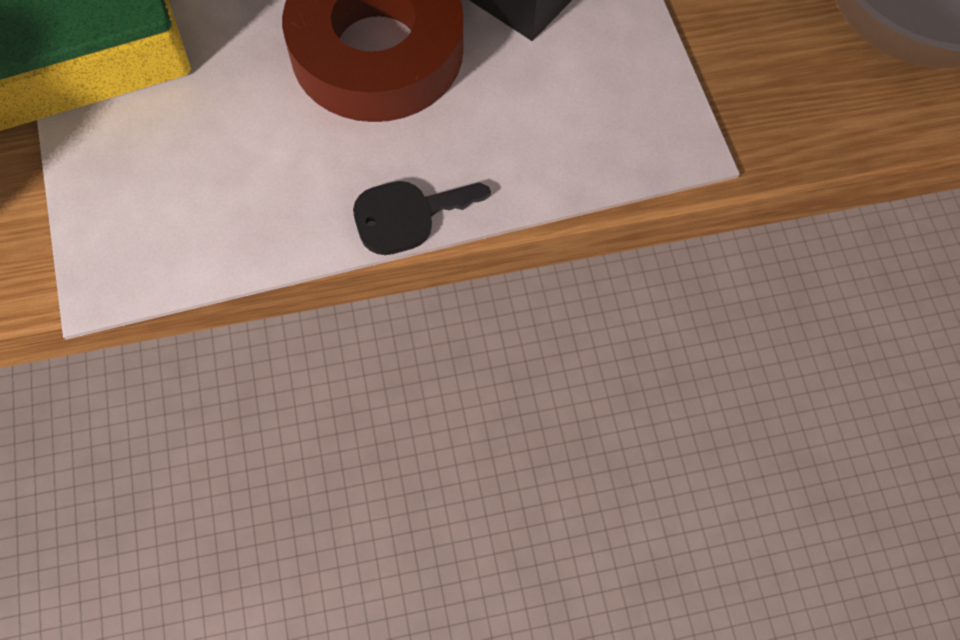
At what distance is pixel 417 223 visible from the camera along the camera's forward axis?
33.9cm

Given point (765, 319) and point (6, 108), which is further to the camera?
point (765, 319)

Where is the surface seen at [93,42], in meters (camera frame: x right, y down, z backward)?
(-0.137, -0.098, -0.332)

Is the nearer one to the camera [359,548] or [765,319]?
[359,548]

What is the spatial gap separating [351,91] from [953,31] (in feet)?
0.796

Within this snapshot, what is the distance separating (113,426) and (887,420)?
912mm

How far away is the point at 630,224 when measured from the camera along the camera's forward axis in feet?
1.148

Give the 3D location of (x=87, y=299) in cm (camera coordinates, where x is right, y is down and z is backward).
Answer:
(-13.8, -0.7, -33.0)

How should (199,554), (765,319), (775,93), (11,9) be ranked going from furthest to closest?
(765,319) → (199,554) → (775,93) → (11,9)

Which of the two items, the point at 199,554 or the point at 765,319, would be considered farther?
the point at 765,319

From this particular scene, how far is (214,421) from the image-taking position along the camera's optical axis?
1099 mm

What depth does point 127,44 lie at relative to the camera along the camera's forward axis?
1.114ft

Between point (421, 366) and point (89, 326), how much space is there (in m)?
0.807

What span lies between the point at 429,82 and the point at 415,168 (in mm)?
32

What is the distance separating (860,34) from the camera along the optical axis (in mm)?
361

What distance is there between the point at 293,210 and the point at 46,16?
0.111 metres

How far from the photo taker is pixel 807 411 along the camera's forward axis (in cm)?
111.5

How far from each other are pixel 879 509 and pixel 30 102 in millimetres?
1002

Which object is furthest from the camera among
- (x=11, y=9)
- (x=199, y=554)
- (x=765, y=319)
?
(x=765, y=319)

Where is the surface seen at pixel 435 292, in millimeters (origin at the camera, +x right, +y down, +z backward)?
(-55, -34, -1165)

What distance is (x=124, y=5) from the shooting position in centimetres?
33.8

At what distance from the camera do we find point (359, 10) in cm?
37.2

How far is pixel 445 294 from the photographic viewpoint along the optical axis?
116.5 centimetres
